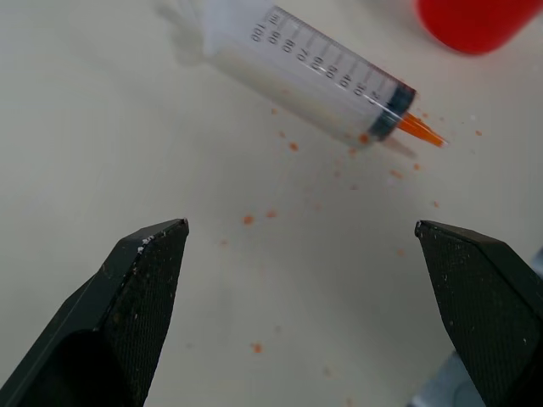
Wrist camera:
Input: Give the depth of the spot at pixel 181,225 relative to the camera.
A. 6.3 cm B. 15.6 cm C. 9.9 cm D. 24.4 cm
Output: C
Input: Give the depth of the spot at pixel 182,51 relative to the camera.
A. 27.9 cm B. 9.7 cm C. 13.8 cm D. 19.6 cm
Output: D
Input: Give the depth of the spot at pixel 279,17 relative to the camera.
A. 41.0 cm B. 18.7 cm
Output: B
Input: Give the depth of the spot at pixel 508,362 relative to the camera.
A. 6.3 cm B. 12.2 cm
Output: A
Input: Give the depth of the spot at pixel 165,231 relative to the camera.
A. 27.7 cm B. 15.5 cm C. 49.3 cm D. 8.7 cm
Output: D
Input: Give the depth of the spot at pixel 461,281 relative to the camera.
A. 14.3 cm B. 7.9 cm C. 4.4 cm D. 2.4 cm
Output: B
